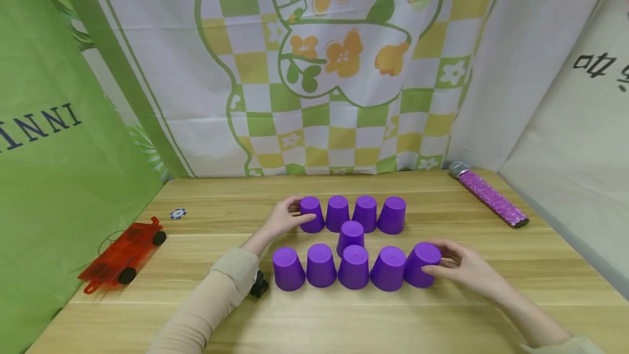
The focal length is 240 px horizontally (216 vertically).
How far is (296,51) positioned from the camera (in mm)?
481

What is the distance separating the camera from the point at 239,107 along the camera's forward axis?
0.59 metres

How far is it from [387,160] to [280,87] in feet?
1.27

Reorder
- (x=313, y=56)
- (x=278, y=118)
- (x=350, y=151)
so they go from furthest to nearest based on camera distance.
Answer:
(x=350, y=151), (x=278, y=118), (x=313, y=56)

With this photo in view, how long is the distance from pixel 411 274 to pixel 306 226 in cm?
24.3

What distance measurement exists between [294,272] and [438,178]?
1.661 feet

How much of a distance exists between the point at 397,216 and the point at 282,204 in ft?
0.82

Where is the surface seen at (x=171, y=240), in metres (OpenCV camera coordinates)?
(-0.332, 0.170, 0.568)

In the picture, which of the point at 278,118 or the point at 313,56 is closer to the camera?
the point at 313,56

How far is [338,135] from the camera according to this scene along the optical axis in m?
0.62

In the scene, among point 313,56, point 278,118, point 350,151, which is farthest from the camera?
point 350,151

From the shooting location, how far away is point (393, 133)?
659 mm

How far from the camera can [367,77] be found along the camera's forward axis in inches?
20.22

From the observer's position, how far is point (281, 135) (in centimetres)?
63.0

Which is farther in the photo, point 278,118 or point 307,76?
point 278,118

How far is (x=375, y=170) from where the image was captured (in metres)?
0.71

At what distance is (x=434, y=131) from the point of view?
0.64 meters

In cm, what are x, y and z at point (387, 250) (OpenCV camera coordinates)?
(13.4, 14.2, 41.2)

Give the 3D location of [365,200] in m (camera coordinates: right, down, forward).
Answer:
(0.120, 0.058, 0.521)

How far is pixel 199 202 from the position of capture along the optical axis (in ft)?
2.22

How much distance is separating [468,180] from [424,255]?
34.9 cm

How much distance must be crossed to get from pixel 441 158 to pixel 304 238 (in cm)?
47.7

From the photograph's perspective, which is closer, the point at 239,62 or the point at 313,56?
the point at 313,56
